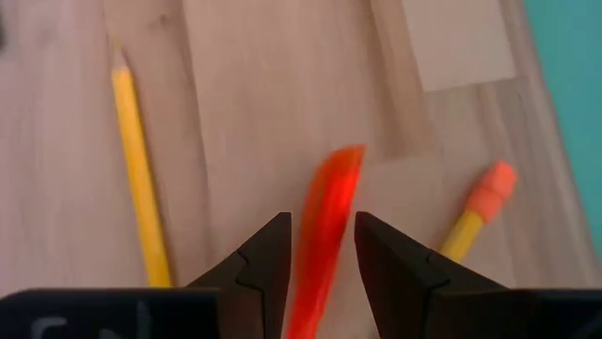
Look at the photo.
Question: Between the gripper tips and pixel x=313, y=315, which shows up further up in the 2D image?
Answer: The gripper tips.

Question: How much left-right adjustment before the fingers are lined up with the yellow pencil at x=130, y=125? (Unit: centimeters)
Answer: Left by 7.7 centimetres.

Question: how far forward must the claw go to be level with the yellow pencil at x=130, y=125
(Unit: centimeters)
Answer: Approx. 2.2 centimetres.

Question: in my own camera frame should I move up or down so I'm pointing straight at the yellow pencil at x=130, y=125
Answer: Up.

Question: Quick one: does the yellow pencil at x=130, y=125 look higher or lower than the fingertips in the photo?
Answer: Higher.

